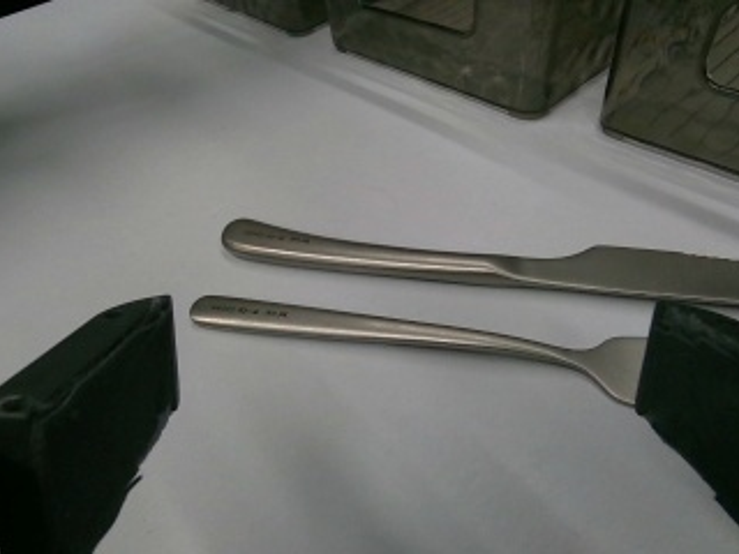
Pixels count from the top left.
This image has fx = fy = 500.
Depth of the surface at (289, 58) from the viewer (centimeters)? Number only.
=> 29.8
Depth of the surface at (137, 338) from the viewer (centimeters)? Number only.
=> 7.4
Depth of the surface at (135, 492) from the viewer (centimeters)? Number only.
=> 14.0
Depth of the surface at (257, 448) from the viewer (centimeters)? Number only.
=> 14.3
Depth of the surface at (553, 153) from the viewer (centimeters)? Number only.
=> 20.5
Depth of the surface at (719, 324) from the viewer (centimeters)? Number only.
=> 7.8
